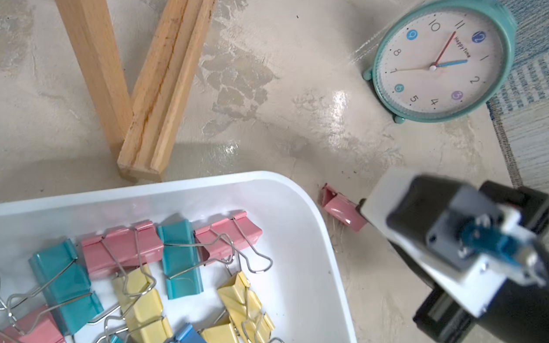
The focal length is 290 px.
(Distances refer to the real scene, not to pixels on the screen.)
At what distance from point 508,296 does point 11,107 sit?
32.7 cm

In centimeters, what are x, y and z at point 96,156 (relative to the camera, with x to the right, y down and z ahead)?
(-13.1, -1.1, 19.6)

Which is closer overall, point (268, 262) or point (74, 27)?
point (74, 27)

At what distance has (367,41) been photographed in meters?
0.44

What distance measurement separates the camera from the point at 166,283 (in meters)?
0.19

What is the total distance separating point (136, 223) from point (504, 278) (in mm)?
223

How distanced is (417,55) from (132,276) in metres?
0.37

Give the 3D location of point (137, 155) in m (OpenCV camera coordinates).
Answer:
(-0.084, -0.009, 0.167)

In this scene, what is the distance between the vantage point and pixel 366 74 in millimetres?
410

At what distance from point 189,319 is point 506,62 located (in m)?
0.36

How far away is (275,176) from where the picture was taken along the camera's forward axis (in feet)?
0.67

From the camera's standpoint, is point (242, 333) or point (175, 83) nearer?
point (175, 83)

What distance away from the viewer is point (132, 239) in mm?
181

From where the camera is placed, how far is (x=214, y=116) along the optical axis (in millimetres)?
266

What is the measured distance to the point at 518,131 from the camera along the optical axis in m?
0.61

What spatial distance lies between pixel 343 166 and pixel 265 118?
105mm

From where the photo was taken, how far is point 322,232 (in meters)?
0.22

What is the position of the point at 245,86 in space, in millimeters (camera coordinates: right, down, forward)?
(-31, -78, 298)

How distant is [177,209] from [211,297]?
0.246 feet

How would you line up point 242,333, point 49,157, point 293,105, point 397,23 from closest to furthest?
point 49,157, point 242,333, point 293,105, point 397,23

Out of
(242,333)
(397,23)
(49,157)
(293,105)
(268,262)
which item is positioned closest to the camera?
(49,157)

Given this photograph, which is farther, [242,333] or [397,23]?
[397,23]

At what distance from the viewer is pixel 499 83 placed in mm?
348
